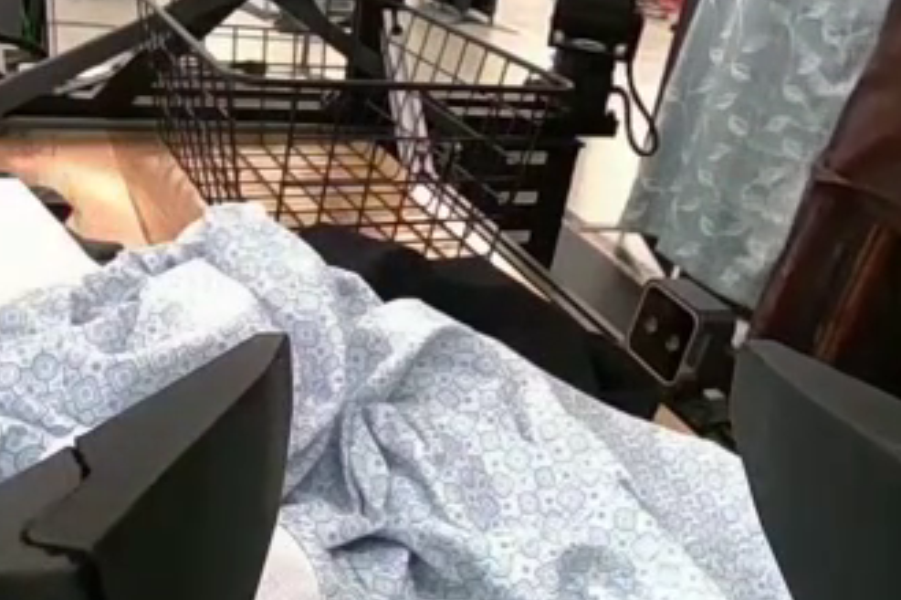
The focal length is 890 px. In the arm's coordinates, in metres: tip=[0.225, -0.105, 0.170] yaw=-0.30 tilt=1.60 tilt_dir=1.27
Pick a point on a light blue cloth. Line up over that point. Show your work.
Light blue cloth: pixel (464, 456)
Spot straight below the gripper: below the image
Gap right in the image ≈ 0.016 m
Gap up in the image ≈ 0.170 m
Image right, in the arm's axes = (cos(yaw), sin(yaw)) = (cos(-0.30), sin(-0.30)) = (0.955, -0.296)
Image up, in the arm's axes = (-sin(yaw), cos(yaw)) = (0.296, 0.955)
Move = gap right × image right + gap up × image up = 0.016 × (0.955, -0.296) + 0.170 × (0.296, 0.955) = (0.066, 0.158) m
New position = tip + move = (0.225, -0.105) + (0.066, 0.158) = (0.291, 0.053) m
Distance to move = √(0.066² + 0.158²) = 0.171 m
Already lined up (within 0.02 m)? 0.171 ≥ 0.02, so no
